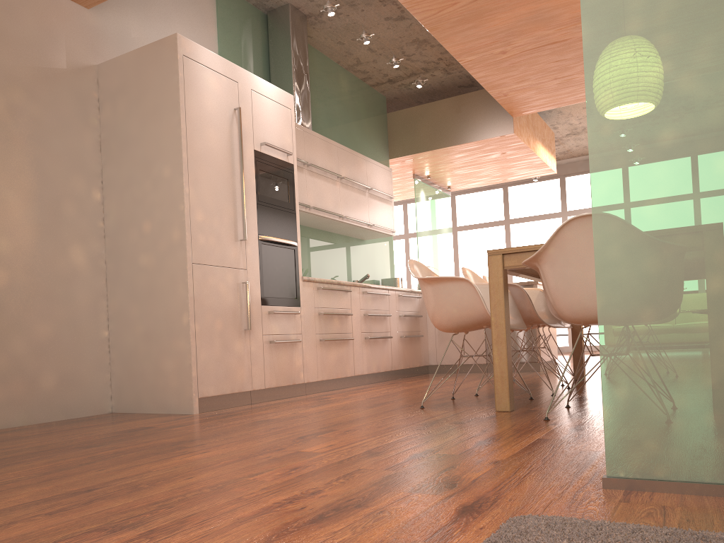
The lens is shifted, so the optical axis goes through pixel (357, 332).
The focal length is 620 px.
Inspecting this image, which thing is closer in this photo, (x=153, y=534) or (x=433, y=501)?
(x=153, y=534)

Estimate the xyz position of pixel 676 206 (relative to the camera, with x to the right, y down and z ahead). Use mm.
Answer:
(732, -288, 1432)

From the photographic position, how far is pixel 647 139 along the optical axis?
1.46 m

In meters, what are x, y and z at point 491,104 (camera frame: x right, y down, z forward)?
(1.52, -2.58, 7.08)

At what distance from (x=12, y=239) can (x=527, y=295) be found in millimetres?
3006

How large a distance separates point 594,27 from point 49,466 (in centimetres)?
216

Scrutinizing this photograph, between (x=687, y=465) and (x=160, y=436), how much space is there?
215 centimetres

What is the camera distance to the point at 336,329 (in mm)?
5122

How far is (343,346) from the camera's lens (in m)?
5.20

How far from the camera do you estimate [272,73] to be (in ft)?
18.4

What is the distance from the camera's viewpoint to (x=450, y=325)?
343 centimetres

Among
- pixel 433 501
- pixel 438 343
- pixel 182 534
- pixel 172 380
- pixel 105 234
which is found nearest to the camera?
pixel 182 534

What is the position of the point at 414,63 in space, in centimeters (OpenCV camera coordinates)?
(63, -294, 685)

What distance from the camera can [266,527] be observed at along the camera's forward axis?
133 centimetres

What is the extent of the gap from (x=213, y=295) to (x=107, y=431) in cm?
112

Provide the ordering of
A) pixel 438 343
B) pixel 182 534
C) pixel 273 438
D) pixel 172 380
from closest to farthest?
pixel 182 534, pixel 273 438, pixel 172 380, pixel 438 343

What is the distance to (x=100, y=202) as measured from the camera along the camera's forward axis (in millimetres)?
4048

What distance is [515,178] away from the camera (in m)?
8.98

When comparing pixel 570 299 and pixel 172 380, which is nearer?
pixel 570 299

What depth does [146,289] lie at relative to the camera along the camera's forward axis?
3.87 meters

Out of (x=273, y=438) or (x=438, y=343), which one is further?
(x=438, y=343)

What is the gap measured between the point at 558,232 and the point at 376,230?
399 cm

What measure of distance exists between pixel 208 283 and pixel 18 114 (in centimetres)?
143
